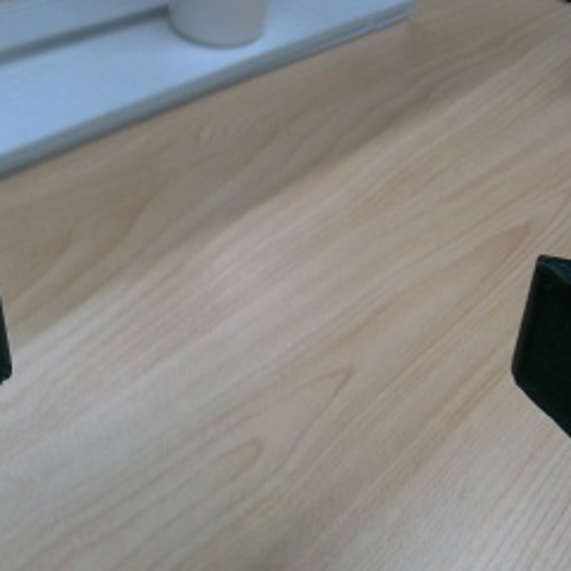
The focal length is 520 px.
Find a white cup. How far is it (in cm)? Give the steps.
Location: (215, 22)
Edges: (172, 23), (262, 23)
Size in the image = 262 − 172 = 90 px
Actual size ≈ 5.8 cm
Depth = focal length × actual size / size in the image = 520 × 5.8 / 90 = 33.5 cm
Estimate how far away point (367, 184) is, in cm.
28.4
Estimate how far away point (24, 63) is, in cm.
29.8
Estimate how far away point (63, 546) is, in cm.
15.5
